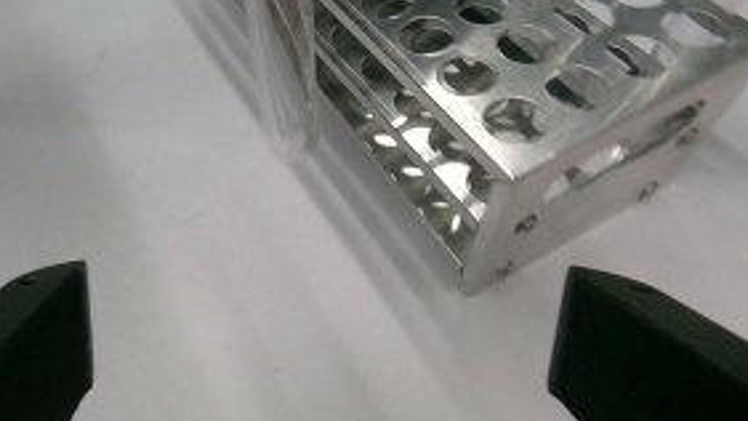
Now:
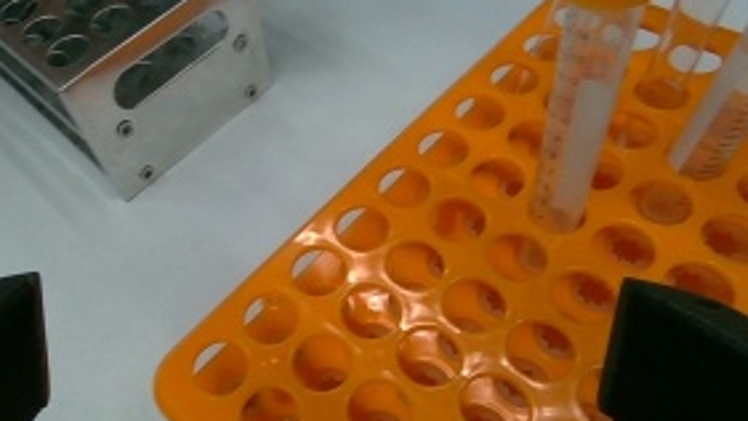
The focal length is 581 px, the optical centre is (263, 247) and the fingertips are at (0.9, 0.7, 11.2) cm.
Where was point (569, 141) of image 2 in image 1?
out of view
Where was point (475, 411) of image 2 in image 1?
out of view
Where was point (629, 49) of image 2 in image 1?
out of view
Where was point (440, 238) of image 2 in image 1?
out of view
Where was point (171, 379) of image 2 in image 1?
out of view
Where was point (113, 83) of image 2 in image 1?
[557, 177]
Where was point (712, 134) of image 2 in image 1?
out of view
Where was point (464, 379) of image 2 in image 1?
out of view
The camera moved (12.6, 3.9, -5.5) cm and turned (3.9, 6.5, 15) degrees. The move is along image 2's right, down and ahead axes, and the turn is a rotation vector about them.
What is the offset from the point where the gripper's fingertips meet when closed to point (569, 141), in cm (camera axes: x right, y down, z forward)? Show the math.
Same point in image 1: out of view, so can't triangulate
Estimated depth: about 16.3 cm
Right of the camera = (x - centre x) * depth / focal length = (569 - 263) * 16.3 / 581 = 8.6 cm
Down from the camera = (y - centre y) * depth / focal length = (141 - 247) * 16.3 / 581 = -3.0 cm
Offset = (right, down, depth) - fingertips = (8.6, -3.0, 16.3) - (0.9, 0.7, 11.2) = (7.7, -3.7, 5.1) cm
Is that point where the fingertips would close? no
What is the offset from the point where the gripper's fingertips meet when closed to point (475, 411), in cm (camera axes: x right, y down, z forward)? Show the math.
Same point in image 1: out of view, so can't triangulate
Estimated depth: about 16.5 cm
Right of the camera = (x - centre x) * depth / focal length = (475 - 263) * 16.5 / 581 = 6.0 cm
Down from the camera = (y - centre y) * depth / focal length = (411 - 247) * 16.5 / 581 = 4.7 cm
Offset = (right, down, depth) - fingertips = (6.0, 4.7, 16.5) - (0.9, 0.7, 11.2) = (5.1, 4.0, 5.3) cm
Is that point where the fingertips would close? no
